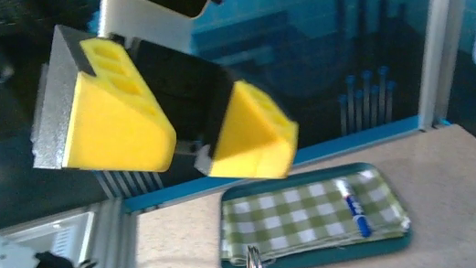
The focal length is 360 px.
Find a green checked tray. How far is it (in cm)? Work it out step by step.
Location: (283, 223)
Opposite edges: (220, 236), (400, 202)
Span in the image = sqrt((400 - 220)^2 + (236 - 202)^2) = 183 px
Physical span ≈ 30.9 cm
Distance = focal length * physical span / span in the image = 360 * 30.9 / 183 = 60.8 cm
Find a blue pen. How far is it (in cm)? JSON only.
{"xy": [354, 209], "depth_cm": 60.2}
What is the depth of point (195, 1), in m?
0.182
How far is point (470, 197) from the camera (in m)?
0.605
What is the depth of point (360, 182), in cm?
66.6
